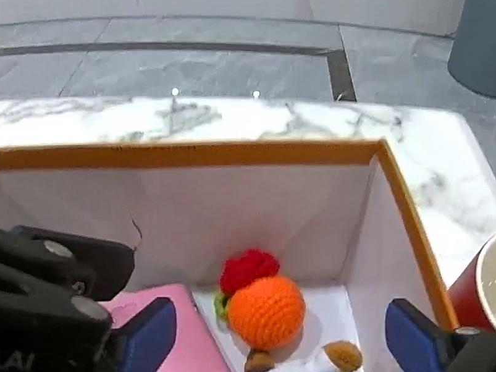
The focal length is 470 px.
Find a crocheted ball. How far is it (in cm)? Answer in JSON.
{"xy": [264, 310], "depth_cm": 23.0}
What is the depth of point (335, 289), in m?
0.280
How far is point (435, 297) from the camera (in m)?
0.159
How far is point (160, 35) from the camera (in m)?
1.339
